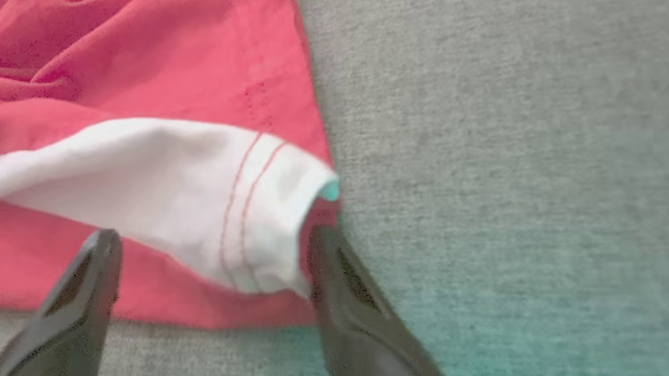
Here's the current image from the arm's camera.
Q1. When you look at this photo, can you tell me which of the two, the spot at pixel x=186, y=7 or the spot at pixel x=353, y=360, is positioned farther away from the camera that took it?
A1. spot at pixel x=186, y=7

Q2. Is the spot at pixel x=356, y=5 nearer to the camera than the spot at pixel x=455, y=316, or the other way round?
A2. spot at pixel x=455, y=316

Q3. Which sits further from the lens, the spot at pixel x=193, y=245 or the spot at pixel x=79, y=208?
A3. spot at pixel x=79, y=208

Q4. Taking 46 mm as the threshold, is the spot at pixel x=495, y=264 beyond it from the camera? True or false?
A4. True.

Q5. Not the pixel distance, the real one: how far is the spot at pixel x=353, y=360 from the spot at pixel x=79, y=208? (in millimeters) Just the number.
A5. 79

